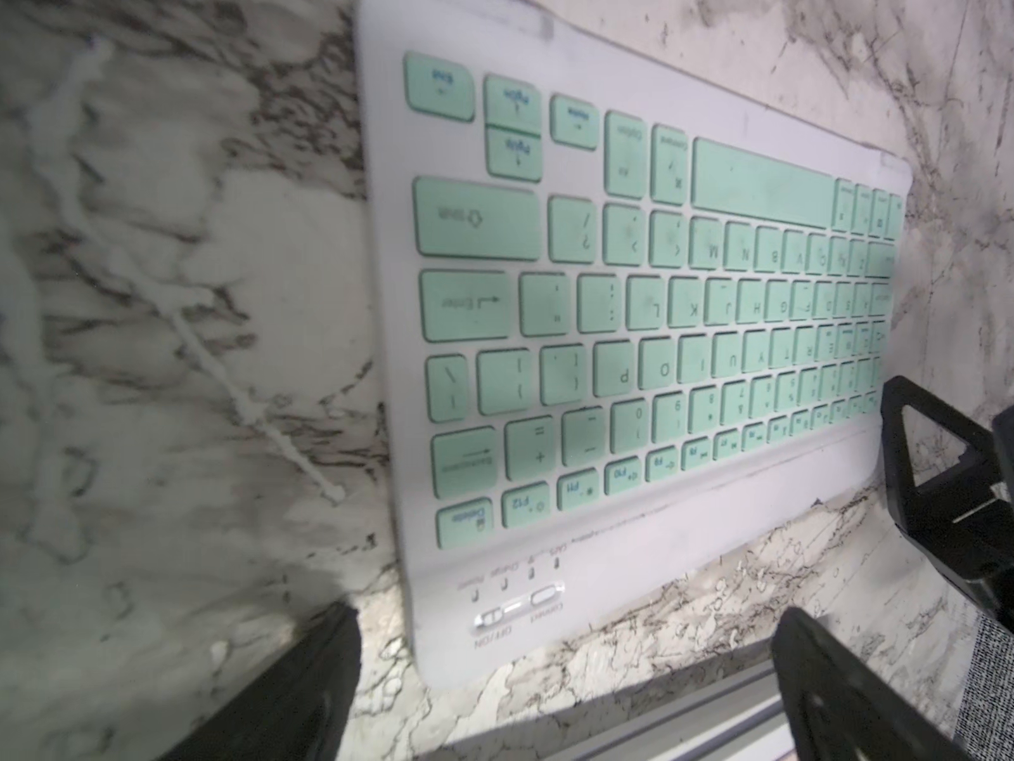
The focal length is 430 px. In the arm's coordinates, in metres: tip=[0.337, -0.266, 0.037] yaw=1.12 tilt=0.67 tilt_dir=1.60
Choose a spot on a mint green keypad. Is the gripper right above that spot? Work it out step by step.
Mint green keypad: at (625, 231)
Spot straight below the gripper: (510, 574)
Error right in the image ≈ 0.036 m
Error up in the image ≈ 0.085 m
Image right, in the arm's axes = (cos(yaw), sin(yaw)) = (cos(1.12), sin(1.12)) = (0.436, 0.900)
Image up, in the arm's axes = (-sin(yaw), cos(yaw)) = (-0.900, 0.436)
Move = error right · image right + error up · image up = 0.036 · (0.436, 0.900) + 0.085 · (-0.900, 0.436) = (-0.061, 0.069) m
Goal = tip + move = (0.337, -0.266) + (-0.061, 0.069) = (0.276, -0.197) m
Distance to move = √((-0.061)² + 0.069²) = 0.092 m
Lined up (within 0.02 m)? 0.092 ≥ 0.02, so no
